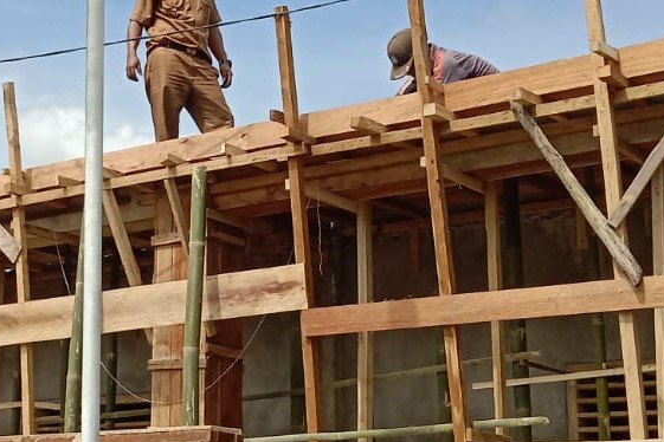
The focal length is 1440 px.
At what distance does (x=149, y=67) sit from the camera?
11189 millimetres

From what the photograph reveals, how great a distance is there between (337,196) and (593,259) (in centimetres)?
193

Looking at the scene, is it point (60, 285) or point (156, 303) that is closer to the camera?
point (156, 303)

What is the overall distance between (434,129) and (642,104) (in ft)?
4.34

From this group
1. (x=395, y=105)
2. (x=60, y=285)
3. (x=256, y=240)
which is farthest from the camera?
(x=60, y=285)

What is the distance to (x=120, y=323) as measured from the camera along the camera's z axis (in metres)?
10.6

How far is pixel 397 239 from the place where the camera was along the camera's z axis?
39.3ft

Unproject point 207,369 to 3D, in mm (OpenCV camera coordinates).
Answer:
(-896, 1071, 10456)

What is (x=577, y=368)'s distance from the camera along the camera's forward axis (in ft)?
35.5

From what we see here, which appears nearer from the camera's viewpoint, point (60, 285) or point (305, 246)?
point (305, 246)

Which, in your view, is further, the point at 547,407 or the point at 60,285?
the point at 60,285

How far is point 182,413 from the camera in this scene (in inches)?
395

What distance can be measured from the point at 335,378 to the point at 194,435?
4.43 m

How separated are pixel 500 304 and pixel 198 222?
2.36 meters

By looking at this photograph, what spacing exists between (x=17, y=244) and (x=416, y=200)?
10.2ft

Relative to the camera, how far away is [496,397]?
383 inches

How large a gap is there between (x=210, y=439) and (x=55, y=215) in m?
4.63

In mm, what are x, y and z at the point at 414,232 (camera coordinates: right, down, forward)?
(673, 91, 11684)

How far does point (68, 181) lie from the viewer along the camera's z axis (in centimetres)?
1101

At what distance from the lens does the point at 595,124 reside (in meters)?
9.12

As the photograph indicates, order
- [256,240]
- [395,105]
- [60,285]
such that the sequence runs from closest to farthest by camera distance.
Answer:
[395,105] → [256,240] → [60,285]

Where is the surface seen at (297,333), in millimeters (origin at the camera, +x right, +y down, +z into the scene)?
(-285, 940, 12026)

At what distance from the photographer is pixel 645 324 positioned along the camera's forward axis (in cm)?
1061
